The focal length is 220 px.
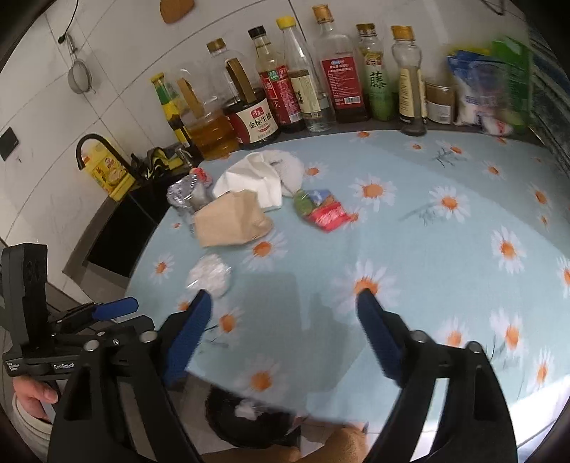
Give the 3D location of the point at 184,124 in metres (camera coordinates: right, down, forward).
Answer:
(-0.230, -0.263, 0.428)

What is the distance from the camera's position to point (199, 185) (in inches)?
11.49

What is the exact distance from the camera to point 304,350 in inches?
7.18

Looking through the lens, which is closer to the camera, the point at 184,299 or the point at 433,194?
the point at 433,194

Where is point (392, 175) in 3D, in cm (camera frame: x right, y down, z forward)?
(15.5, -8.7, 27.4)

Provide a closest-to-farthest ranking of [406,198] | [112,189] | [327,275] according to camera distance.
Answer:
[327,275]
[406,198]
[112,189]

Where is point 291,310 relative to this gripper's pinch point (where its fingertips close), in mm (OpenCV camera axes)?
(8, 38, 83)

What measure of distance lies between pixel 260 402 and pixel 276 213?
9.26 inches

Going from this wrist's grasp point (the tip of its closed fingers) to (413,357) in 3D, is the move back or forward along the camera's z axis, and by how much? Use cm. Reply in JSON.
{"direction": "back", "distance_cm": 6.8}

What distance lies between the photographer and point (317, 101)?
34.9 cm

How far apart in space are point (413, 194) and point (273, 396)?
0.28 meters

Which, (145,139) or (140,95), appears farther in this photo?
(145,139)

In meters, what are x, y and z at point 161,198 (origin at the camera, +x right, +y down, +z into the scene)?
(-0.401, -0.124, 0.637)

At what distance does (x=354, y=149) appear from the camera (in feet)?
1.10

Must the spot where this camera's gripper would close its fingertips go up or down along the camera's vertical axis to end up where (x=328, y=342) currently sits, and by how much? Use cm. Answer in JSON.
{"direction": "down", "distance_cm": 6.0}

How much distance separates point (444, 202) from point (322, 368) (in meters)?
0.24

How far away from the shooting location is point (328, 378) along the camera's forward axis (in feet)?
0.52

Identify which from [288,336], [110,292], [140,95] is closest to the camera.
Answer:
[288,336]

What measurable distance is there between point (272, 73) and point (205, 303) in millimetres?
412

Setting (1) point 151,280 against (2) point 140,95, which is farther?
(2) point 140,95

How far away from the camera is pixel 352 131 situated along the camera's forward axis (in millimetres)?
371

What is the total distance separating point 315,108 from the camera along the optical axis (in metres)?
0.36

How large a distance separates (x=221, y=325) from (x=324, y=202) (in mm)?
187

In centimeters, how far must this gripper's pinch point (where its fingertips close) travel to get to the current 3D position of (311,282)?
9.9

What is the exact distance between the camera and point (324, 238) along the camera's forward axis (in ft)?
0.82

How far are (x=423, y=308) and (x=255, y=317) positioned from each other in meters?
0.17

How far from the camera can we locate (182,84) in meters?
0.34
